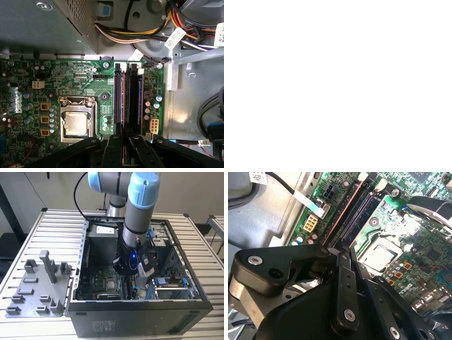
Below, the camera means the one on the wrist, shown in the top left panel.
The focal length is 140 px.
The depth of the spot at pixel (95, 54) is 0.19 m.
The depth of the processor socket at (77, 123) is 0.19 m.
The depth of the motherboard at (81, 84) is 0.19 m.
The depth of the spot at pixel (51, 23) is 0.08 m.
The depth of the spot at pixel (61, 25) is 0.08 m.
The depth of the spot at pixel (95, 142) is 0.10 m.
